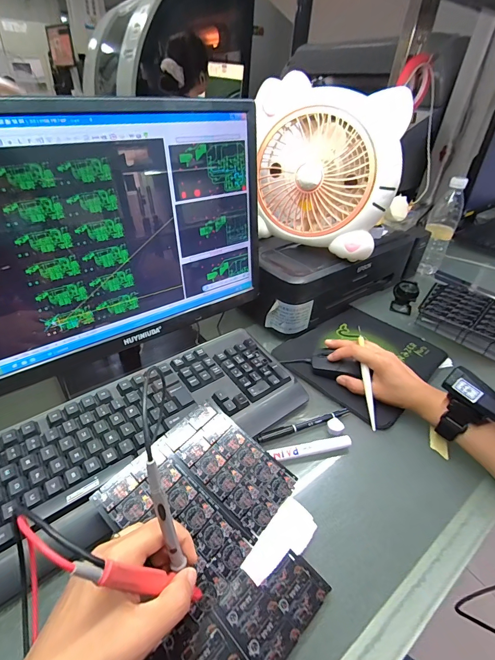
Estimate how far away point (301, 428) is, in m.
0.44
